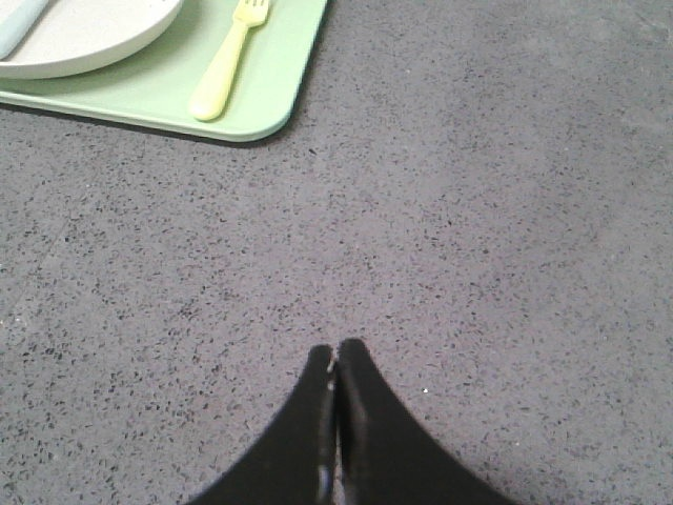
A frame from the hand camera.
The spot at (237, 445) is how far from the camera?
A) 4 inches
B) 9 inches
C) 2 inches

B)

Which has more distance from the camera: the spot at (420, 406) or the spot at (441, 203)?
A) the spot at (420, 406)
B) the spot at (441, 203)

B)

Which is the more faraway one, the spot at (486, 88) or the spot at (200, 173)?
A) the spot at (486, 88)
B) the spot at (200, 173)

A)

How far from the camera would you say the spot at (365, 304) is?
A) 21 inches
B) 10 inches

B)

